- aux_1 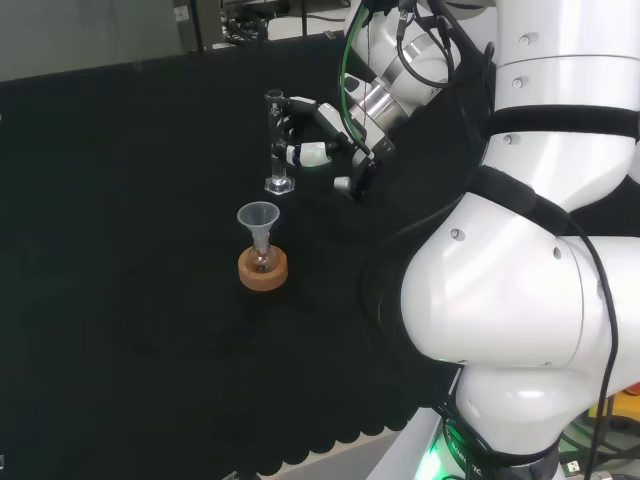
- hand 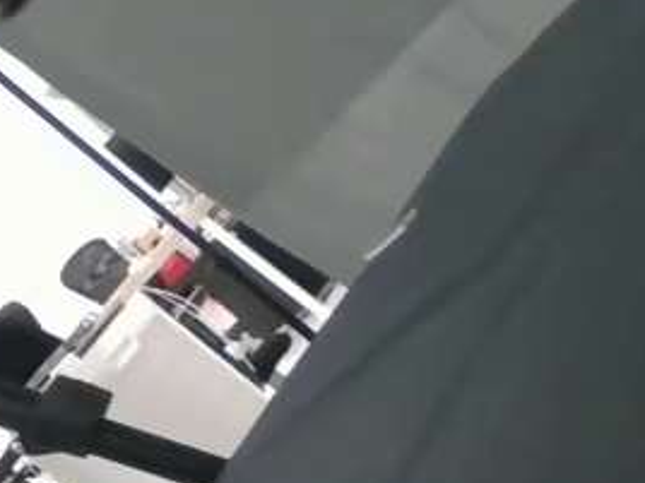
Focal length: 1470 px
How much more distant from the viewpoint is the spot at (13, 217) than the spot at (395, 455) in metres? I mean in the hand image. The gap is 5.33 m.
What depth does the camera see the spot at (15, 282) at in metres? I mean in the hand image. About 5.81 m.
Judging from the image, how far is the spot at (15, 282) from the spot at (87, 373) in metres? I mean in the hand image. It's about 3.15 m.
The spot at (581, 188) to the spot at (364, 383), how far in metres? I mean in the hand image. roughly 0.12 m
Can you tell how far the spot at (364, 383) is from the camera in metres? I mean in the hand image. Depth: 0.56 m.
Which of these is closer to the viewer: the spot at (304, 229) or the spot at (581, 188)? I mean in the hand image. The spot at (581, 188) is closer to the camera.
